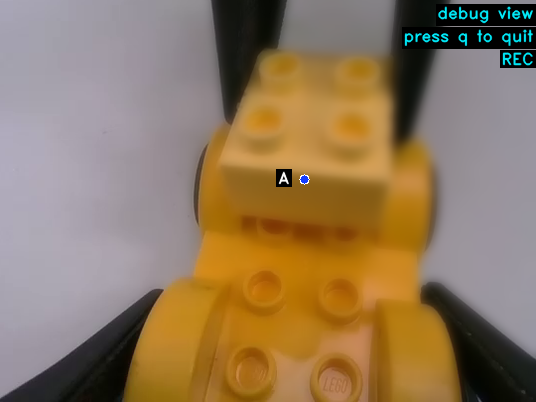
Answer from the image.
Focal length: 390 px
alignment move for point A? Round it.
right by 0 cm, then up by 4 cm
